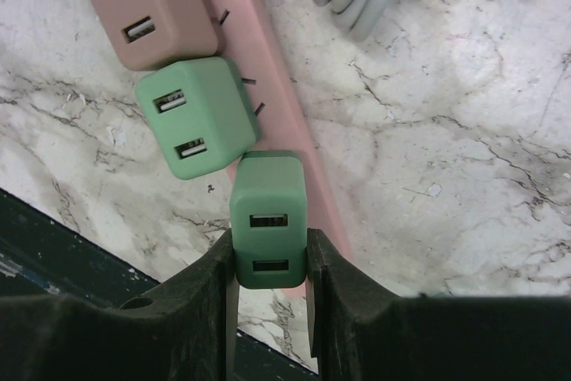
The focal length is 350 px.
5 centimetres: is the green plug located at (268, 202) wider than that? No
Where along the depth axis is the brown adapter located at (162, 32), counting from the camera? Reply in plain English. The distance between the lens and the brown adapter located at (162, 32) is 11.2 centimetres.
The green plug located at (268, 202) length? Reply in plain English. The true length of the green plug located at (268, 202), not its pixel size, is 5.3 centimetres.
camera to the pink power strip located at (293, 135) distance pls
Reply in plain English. The depth of the pink power strip located at (293, 135) is 16.3 centimetres.
